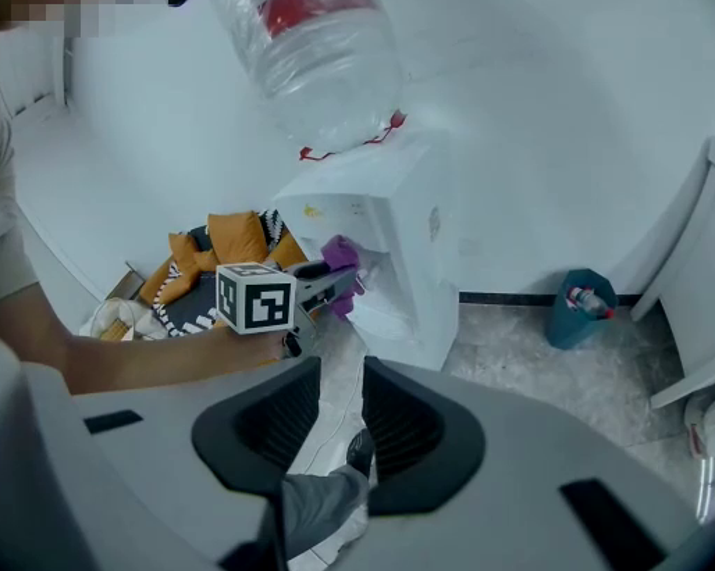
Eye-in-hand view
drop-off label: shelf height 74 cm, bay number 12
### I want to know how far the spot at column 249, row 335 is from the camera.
9.2 in.

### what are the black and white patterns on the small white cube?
square tracking markers

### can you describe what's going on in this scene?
someone is using a gripper with a marker cube on it to hold a purple cloth against a white water dispenser. there's a big clear bottle on top of the dispenser, with orange cushions to the left and a blue bin on the floor to the right. the black jaws of another gripper show at the bottom of the view.

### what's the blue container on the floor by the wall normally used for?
holding trash

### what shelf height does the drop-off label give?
the label gives a shelf height of 74 cm.

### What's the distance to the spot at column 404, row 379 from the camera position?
3.3 in.

